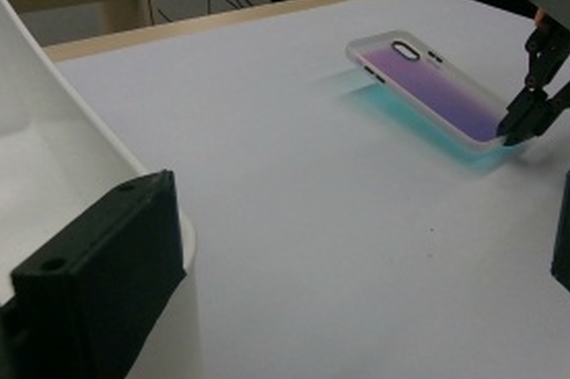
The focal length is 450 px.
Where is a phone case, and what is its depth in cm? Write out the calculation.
Location: (410, 69)
Opposite edges: (368, 37), (494, 130)
Size in pixels = √((494 − 368)² + (130 − 37)²) = 157 px
Actual size ≈ 12.9 cm
Distance = focal length × actual size ÷ size in pixels = 450 × 12.9 ÷ 157 = 37.0 cm
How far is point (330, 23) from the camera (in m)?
0.53
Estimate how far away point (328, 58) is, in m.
0.45
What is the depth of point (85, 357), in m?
0.06
